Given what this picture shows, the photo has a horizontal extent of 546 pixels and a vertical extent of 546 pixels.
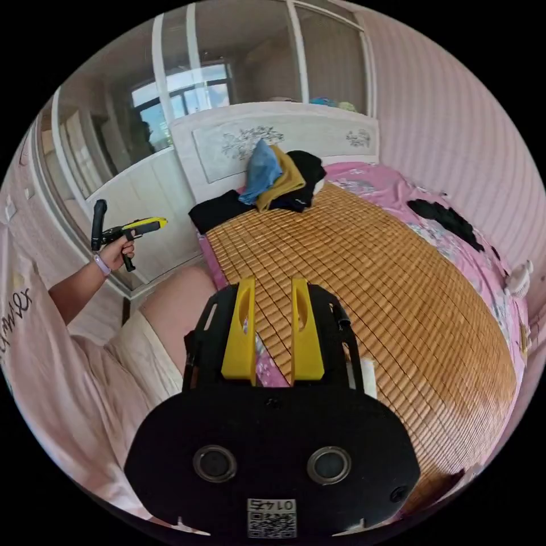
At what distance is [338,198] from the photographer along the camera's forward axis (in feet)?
2.468

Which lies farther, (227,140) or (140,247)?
(140,247)

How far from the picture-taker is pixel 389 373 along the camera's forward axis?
27.6 centimetres

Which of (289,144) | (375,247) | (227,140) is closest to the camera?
(375,247)

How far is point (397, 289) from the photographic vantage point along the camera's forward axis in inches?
16.01

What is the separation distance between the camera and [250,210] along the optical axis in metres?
0.724

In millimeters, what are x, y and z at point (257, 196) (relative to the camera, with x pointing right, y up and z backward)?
(-75, 372, -667)

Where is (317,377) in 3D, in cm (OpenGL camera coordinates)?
(1.8, -4.0, -5.7)

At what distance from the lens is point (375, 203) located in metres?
0.718

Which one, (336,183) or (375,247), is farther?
(336,183)

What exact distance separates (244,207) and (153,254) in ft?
2.885

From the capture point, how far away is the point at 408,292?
15.57 inches

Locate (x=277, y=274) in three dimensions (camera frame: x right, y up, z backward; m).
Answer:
(0.010, 0.011, -0.474)

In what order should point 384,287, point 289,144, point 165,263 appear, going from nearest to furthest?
point 384,287 → point 289,144 → point 165,263

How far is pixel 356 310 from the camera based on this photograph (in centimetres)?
38.1

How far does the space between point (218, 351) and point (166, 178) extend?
1.136 meters

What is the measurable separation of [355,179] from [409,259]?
0.818 meters

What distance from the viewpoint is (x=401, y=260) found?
0.470m

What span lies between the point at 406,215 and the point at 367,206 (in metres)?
0.241

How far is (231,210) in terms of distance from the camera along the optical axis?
2.335 ft

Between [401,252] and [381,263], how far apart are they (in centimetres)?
13.5

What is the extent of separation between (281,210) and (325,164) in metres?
0.810

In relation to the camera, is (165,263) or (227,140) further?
(165,263)
